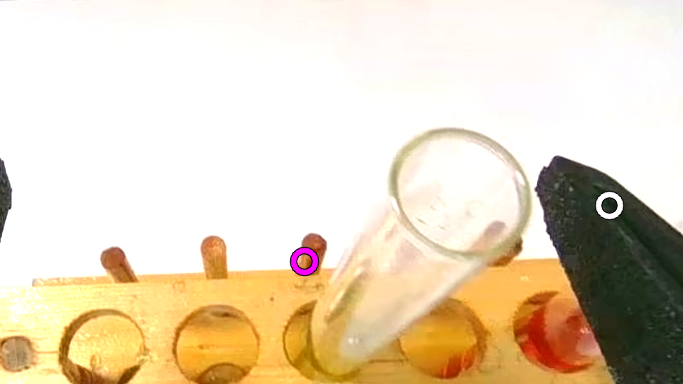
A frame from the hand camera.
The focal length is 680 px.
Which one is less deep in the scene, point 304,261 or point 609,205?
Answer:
Point 609,205
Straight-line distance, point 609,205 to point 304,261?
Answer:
0.110 metres
